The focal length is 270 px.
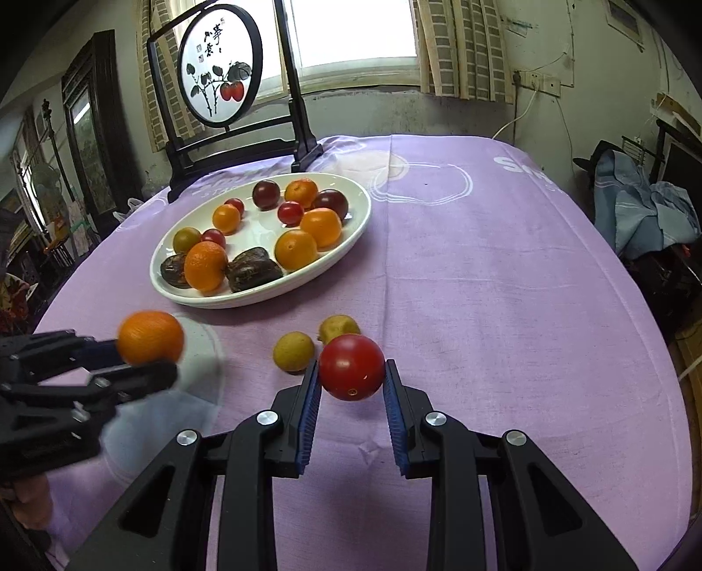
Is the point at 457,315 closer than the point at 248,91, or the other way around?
the point at 457,315

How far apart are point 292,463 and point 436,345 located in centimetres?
12.7

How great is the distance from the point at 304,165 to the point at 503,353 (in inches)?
17.89

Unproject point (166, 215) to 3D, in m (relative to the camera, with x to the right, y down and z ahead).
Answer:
(-0.364, -0.165, 0.420)

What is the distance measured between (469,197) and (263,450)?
13.07 inches

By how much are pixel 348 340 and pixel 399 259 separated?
0.139 meters

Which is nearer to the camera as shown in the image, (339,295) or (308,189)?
(339,295)

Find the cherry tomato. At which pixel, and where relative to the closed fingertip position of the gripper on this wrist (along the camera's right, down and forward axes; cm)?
[352,367], offset (-0.1, -0.9, -2.4)

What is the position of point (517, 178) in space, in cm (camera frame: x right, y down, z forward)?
(25.1, -18.4, 32.6)

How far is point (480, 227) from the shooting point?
0.825ft

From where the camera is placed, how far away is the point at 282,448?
69 millimetres

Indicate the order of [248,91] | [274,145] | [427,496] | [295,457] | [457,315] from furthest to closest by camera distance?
[274,145] → [248,91] → [457,315] → [427,496] → [295,457]

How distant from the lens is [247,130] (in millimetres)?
445

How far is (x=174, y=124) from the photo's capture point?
86.3 centimetres

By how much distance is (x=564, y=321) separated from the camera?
15.9 centimetres

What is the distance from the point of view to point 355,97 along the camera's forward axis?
0.860 meters

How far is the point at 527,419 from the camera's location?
0.392 ft

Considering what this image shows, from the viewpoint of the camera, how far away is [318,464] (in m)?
0.126

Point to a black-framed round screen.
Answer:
(222, 66)
